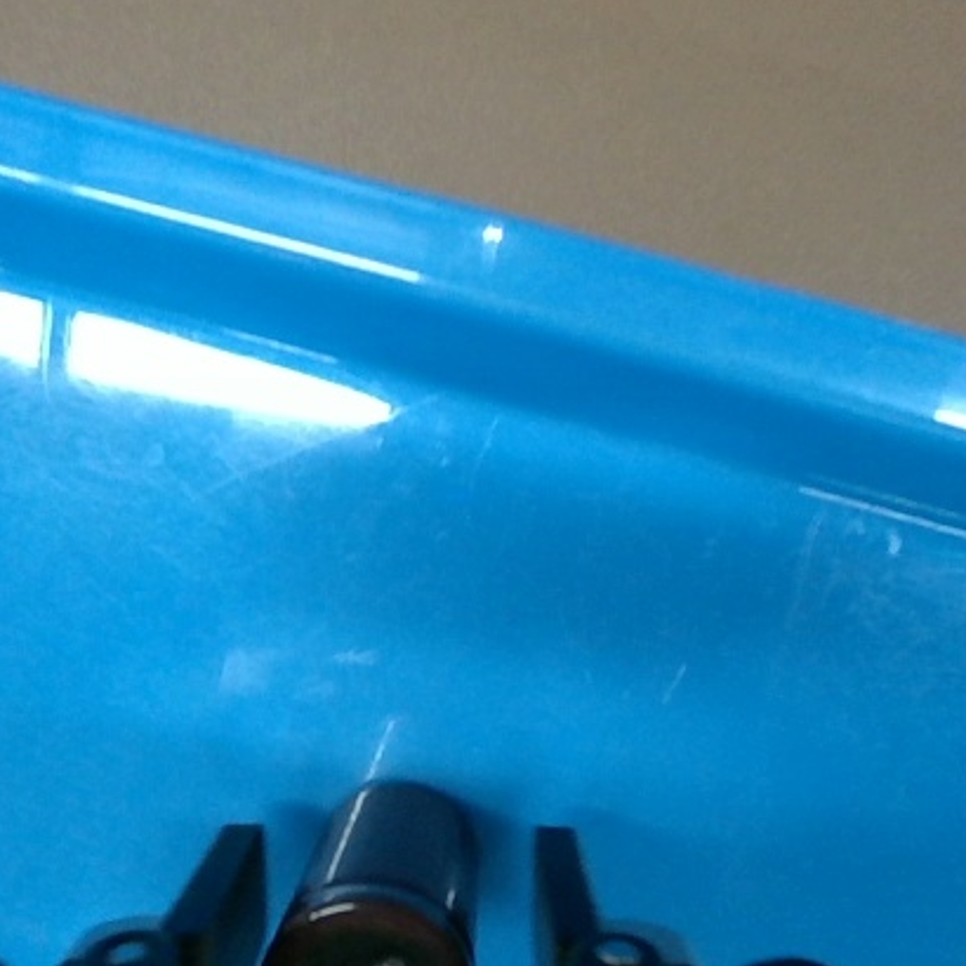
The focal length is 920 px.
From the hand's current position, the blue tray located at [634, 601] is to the right.
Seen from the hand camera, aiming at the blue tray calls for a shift up.
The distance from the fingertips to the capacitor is 4 cm.
